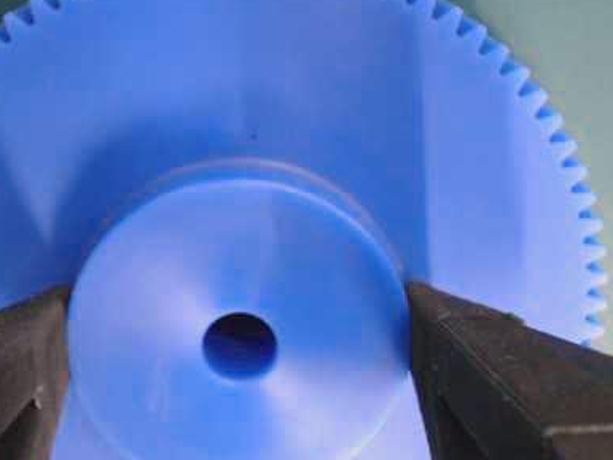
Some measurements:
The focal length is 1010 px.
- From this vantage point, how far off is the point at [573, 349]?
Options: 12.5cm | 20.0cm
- 12.5cm
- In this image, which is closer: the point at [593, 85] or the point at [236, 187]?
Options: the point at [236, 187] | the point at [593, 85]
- the point at [236, 187]
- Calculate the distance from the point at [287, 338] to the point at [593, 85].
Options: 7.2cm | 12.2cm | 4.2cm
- 7.2cm
